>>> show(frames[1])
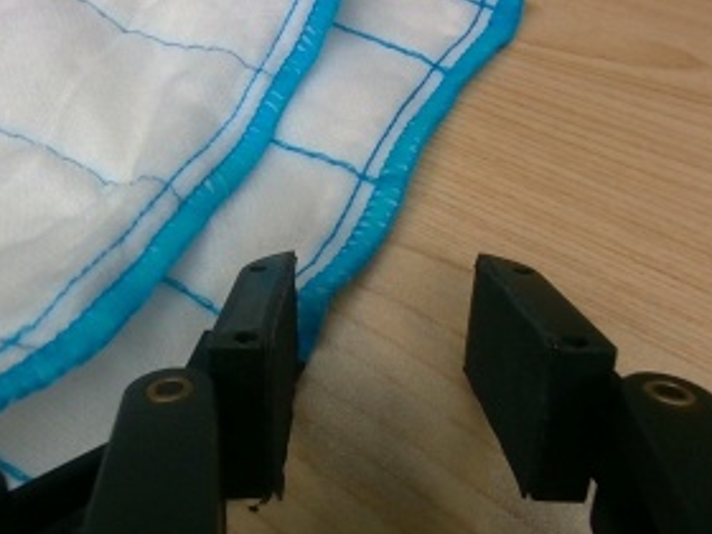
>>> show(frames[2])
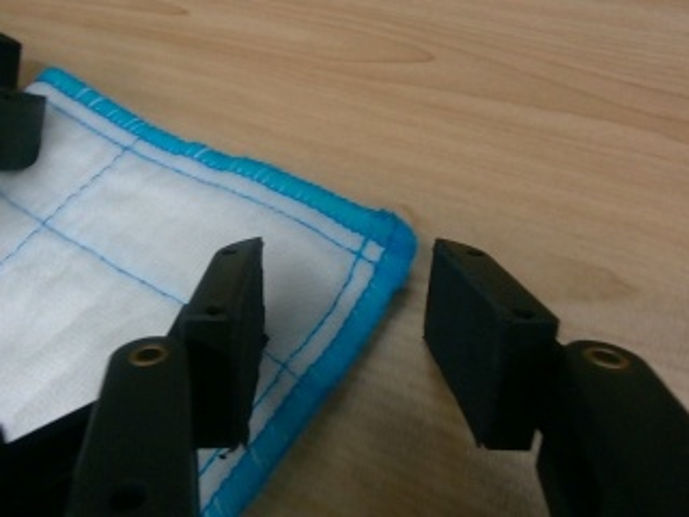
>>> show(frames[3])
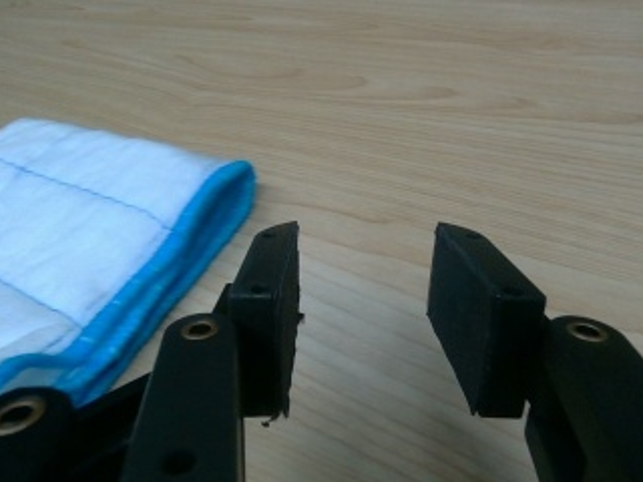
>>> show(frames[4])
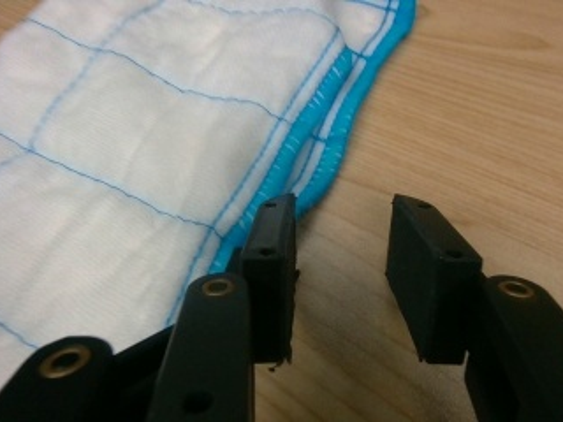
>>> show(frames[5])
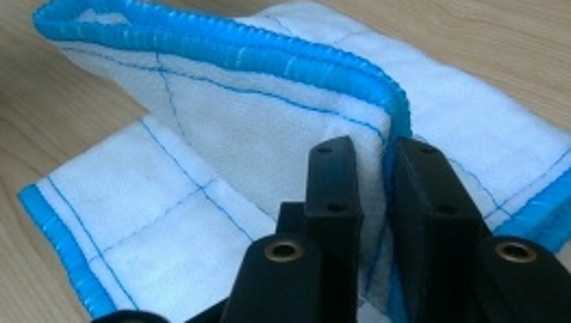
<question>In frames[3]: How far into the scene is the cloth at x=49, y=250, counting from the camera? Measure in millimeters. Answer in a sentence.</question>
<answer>It's about 163 mm away.</answer>
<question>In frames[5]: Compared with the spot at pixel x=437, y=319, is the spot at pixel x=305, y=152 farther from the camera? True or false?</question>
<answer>true</answer>
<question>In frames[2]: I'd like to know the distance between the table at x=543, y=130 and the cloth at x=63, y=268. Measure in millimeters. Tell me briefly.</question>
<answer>~135 mm</answer>
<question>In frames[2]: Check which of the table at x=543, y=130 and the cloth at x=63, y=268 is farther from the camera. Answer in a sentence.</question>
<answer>The table is further.</answer>
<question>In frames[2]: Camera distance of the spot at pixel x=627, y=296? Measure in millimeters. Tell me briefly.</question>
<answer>Looks like 114 mm.</answer>
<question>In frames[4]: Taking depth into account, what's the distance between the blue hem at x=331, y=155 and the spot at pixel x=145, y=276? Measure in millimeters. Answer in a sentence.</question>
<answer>My estimate is 71 mm.</answer>
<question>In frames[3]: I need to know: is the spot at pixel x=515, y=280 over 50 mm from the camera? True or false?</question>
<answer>true</answer>
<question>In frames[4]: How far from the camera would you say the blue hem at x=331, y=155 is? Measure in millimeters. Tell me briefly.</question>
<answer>About 130 mm.</answer>
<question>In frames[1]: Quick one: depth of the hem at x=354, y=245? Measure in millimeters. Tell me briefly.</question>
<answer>Estimated at 125 mm.</answer>
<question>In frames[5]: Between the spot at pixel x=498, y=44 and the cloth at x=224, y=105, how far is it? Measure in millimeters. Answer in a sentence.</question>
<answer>I'd say 137 mm.</answer>
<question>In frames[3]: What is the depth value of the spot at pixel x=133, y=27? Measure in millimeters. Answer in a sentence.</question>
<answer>That's 341 mm.</answer>
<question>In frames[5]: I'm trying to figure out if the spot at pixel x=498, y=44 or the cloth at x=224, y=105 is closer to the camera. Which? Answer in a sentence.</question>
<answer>The nearer one is the cloth at x=224, y=105.</answer>
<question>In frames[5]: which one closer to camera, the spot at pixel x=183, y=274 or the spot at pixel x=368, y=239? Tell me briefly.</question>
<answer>the spot at pixel x=368, y=239</answer>
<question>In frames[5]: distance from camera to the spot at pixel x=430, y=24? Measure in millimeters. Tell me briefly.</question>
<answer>Somewhere near 210 mm.</answer>
